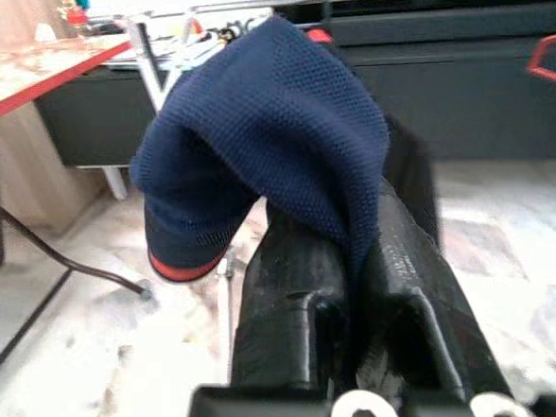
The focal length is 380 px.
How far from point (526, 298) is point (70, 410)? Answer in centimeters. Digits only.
117.7
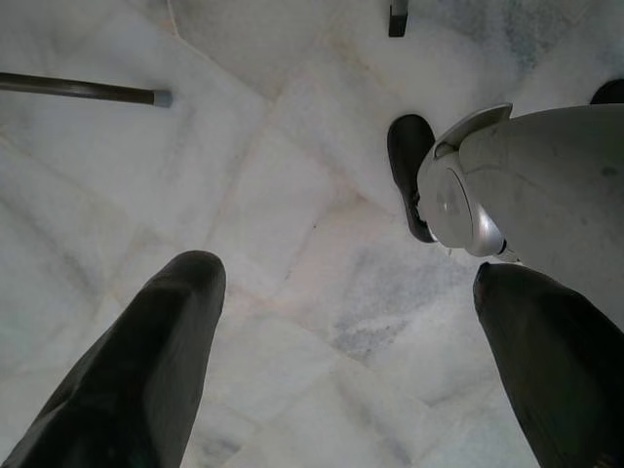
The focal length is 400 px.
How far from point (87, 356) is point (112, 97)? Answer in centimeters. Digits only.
57.6
